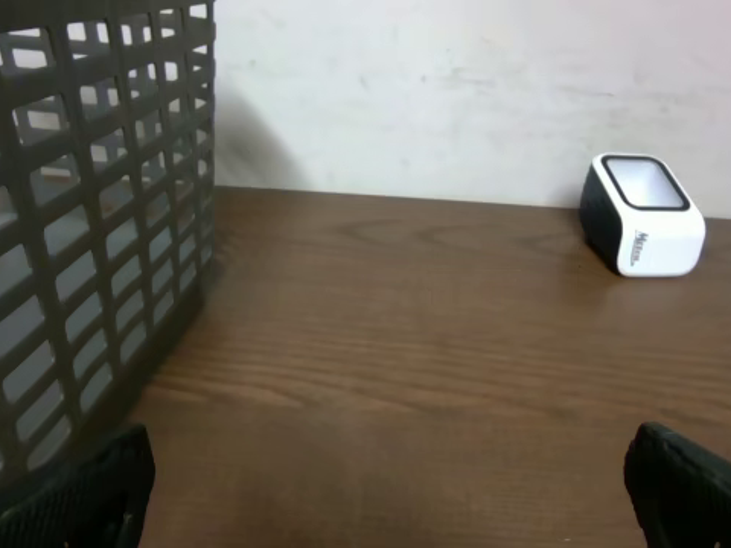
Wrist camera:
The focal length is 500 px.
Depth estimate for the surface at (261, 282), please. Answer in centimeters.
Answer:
That's 43.9 centimeters.
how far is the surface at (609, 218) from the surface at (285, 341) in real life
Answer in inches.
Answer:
My estimate is 13.1 inches.
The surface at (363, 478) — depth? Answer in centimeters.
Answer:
Depth: 27.6 centimeters.
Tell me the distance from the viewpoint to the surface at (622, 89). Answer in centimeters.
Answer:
Close to 53.5 centimeters.
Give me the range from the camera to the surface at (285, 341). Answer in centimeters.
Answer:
37.3 centimeters.
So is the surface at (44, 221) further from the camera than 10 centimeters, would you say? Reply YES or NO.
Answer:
YES.
